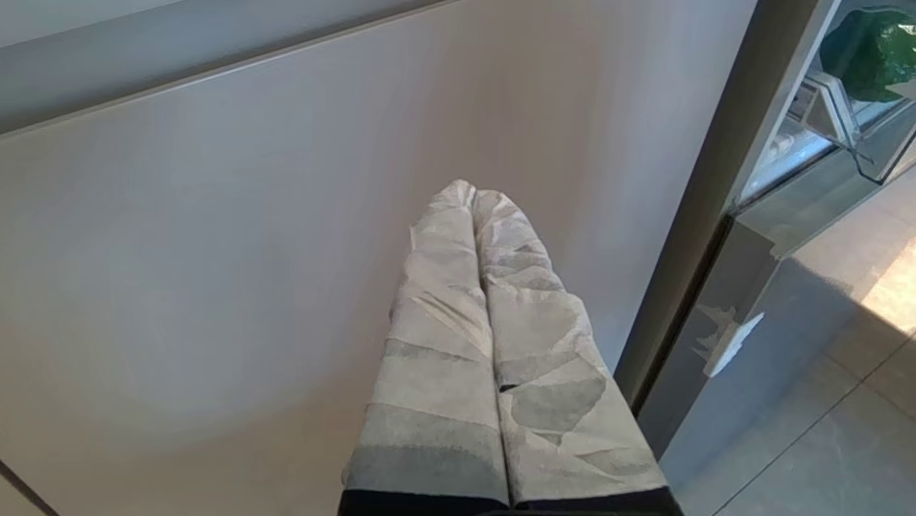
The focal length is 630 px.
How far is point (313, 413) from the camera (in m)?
0.41
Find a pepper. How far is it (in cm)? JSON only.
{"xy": [867, 54], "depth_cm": 59.1}
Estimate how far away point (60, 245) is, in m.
0.23
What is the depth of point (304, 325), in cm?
35.4
